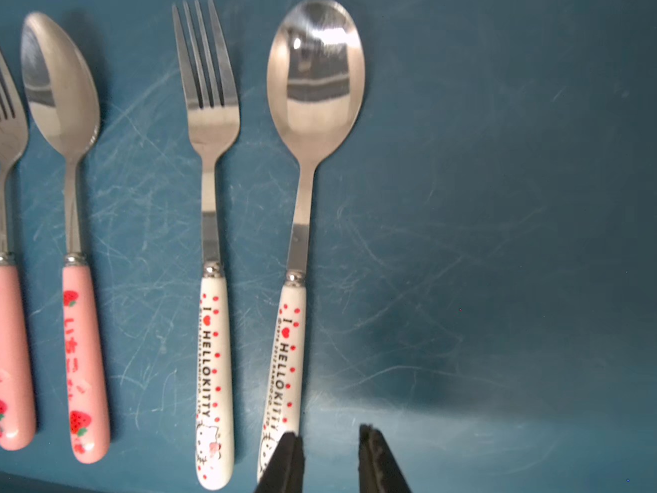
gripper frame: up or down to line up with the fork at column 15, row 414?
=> Down
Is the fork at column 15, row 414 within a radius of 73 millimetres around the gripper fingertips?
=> No
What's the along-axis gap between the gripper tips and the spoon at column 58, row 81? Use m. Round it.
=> 0.10 metres
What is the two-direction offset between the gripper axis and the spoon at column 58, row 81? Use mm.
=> Left 121 millimetres and up 88 millimetres
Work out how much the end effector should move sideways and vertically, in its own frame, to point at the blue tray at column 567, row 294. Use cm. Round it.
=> Right 9 centimetres and up 2 centimetres
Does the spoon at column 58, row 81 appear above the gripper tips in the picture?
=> Yes
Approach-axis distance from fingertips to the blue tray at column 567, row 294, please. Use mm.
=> 44 millimetres
